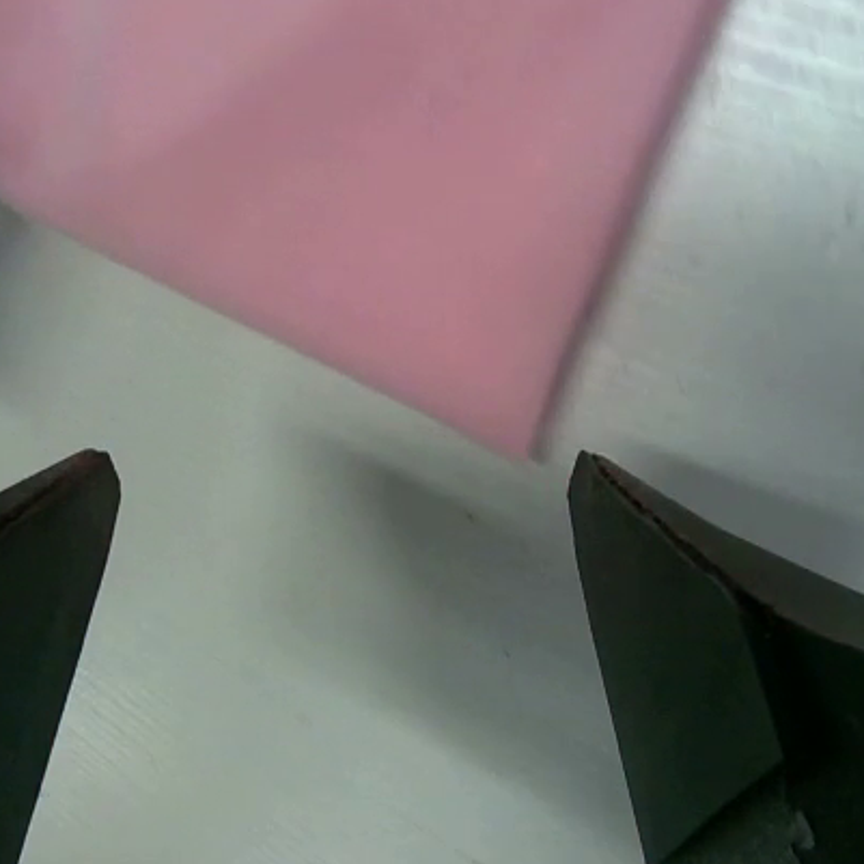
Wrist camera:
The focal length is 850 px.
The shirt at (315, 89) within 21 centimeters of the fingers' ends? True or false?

True.

